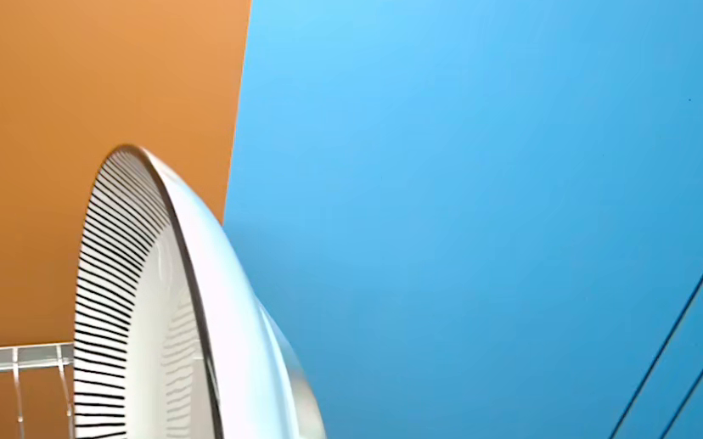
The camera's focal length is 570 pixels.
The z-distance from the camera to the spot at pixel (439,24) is 14.3 in.
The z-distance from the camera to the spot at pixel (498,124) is 15.4 in.
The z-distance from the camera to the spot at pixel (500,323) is 17.4 in.
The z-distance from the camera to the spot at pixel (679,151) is 16.5 in.
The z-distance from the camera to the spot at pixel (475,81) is 14.9 in.
